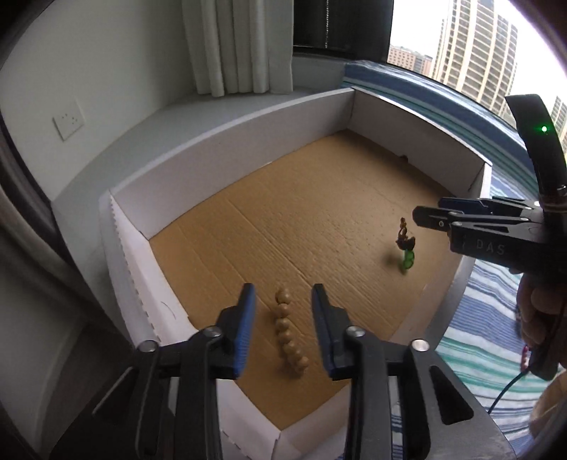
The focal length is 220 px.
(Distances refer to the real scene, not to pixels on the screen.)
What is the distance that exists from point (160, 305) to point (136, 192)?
5.68 inches

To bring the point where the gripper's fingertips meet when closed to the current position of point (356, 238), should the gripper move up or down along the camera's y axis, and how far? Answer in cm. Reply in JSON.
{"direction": "up", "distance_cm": 3.1}

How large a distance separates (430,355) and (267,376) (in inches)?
6.28

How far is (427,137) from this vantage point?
0.28 metres

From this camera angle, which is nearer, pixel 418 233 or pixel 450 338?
pixel 450 338

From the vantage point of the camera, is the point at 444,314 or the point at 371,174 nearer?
the point at 444,314

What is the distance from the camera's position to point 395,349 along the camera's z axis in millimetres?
70

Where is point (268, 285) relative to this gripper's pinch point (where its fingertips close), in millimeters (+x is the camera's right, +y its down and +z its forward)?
(-13, 18, 96)

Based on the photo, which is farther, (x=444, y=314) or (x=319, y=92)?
(x=319, y=92)

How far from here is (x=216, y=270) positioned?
23.6 cm

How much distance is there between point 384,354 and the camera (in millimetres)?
62

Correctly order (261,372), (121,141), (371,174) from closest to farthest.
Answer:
(261,372) → (371,174) → (121,141)

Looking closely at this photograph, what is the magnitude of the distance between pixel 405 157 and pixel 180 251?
0.40 meters

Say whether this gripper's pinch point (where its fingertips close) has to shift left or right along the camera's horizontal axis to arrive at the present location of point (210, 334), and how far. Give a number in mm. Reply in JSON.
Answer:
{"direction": "left", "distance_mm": 27}

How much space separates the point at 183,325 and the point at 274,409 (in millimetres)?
114

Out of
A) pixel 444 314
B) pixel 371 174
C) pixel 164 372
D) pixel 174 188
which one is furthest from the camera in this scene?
pixel 371 174

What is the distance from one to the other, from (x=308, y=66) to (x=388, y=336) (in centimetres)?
72.8

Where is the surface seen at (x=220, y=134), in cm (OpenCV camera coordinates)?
(-7.6, -12.7, 24.9)

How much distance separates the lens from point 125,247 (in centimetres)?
15.2

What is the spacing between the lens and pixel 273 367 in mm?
178

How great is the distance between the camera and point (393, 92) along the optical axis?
458 millimetres

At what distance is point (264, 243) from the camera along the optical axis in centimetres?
25.6

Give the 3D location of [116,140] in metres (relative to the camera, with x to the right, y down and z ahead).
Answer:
(-0.523, -0.302, 0.501)

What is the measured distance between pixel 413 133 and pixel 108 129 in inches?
31.43

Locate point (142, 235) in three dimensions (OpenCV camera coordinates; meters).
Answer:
(-0.186, 0.000, 0.251)

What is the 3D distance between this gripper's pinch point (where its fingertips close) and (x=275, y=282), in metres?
0.10

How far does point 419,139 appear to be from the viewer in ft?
0.97
